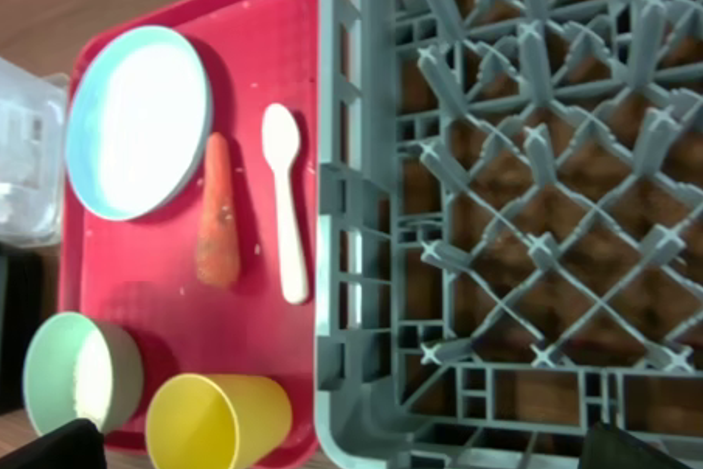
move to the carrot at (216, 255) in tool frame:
left: 9.9 cm, then down: 8.6 cm, then forward: 28.5 cm
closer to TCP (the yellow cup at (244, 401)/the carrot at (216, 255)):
yellow cup
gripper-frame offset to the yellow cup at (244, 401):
left: 6.4 cm, then down: 14.7 cm, then forward: 18.7 cm
